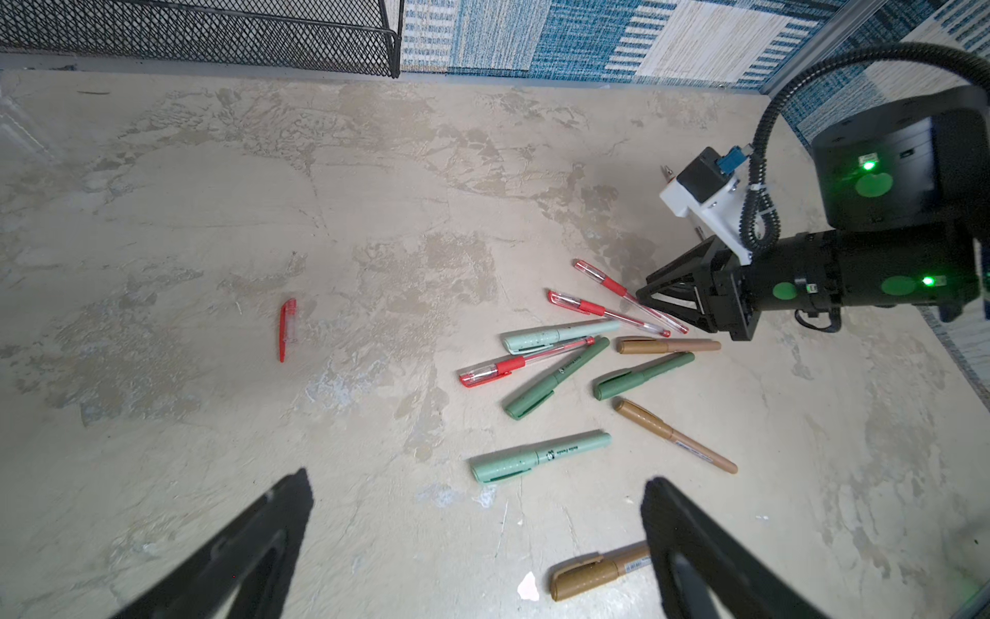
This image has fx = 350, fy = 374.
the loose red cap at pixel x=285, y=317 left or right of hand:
left
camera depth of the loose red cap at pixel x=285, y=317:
30 centimetres
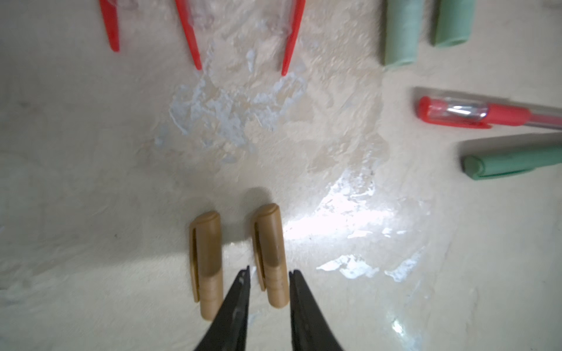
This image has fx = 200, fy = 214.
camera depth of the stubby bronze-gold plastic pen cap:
11 centimetres
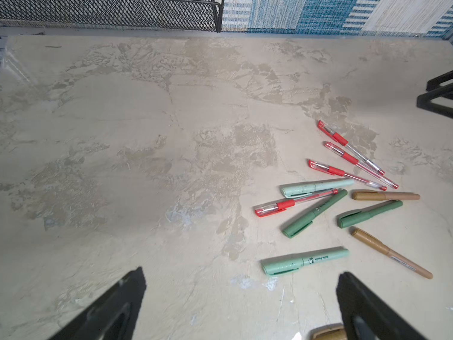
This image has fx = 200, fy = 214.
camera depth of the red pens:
39 centimetres
